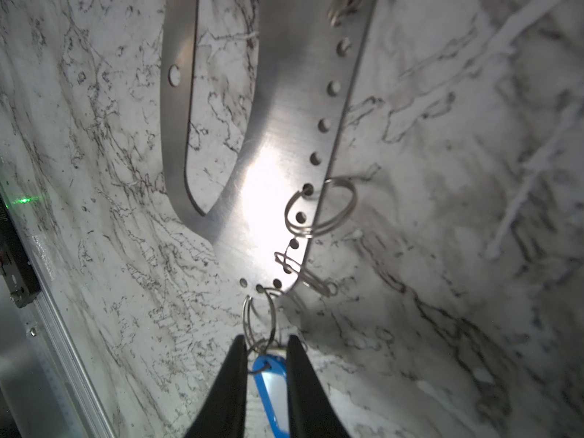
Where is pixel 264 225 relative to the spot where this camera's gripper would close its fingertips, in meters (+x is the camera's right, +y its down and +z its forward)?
(-0.001, -0.045, 0.003)

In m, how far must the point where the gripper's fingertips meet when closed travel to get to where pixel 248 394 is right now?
0.052

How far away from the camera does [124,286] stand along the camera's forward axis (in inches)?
6.21

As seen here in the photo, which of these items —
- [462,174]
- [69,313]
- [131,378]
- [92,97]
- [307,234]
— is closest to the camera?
[462,174]

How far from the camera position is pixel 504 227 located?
6.9 centimetres

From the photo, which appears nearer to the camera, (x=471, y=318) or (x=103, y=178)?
(x=471, y=318)

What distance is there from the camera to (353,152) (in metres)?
0.078

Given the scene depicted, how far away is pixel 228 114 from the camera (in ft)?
0.306

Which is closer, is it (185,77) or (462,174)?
(462,174)

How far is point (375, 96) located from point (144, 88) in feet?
0.341

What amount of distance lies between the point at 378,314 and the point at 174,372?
0.460 feet

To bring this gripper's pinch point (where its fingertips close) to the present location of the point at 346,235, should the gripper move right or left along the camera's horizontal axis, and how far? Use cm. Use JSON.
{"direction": "right", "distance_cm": 2.9}

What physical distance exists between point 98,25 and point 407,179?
0.158m

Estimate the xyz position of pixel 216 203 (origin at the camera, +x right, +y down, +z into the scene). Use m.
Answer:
(-0.034, -0.007, 0.106)

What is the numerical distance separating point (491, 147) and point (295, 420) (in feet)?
0.272

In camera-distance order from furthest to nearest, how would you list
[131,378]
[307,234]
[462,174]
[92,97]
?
[131,378]
[92,97]
[307,234]
[462,174]

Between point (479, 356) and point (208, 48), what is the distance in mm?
132

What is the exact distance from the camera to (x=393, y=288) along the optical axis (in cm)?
8.4

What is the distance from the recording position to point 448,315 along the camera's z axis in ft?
0.260

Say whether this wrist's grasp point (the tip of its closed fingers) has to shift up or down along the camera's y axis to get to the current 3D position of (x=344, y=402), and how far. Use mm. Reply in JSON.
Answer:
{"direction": "down", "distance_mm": 22}

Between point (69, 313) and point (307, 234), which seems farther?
point (69, 313)

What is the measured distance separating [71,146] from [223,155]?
129 millimetres

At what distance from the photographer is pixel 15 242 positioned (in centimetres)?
22.8

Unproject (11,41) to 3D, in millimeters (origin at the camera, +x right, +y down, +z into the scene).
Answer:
(-202, -119, 151)

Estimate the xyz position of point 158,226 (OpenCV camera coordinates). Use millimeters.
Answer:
(-74, 4, 128)

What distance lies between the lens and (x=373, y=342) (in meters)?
0.092

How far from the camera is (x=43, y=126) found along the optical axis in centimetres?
15.7
